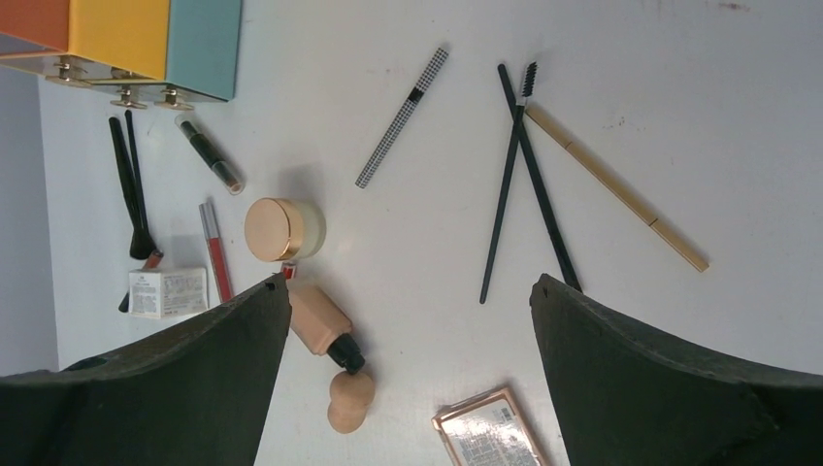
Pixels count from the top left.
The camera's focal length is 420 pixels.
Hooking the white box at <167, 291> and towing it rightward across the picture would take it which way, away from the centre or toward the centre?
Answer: toward the centre
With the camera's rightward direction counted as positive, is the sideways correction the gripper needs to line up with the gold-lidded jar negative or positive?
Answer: negative
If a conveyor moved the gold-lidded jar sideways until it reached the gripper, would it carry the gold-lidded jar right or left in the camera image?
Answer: right
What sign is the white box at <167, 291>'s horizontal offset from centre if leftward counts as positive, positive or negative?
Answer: positive
